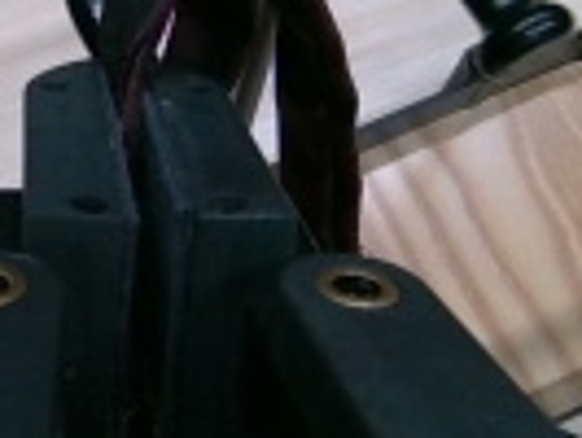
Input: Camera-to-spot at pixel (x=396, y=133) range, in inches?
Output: 12.6
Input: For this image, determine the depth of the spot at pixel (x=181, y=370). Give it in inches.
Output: 3.5
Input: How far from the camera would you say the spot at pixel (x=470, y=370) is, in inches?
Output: 2.9
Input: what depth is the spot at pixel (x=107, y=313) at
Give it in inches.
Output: 3.4
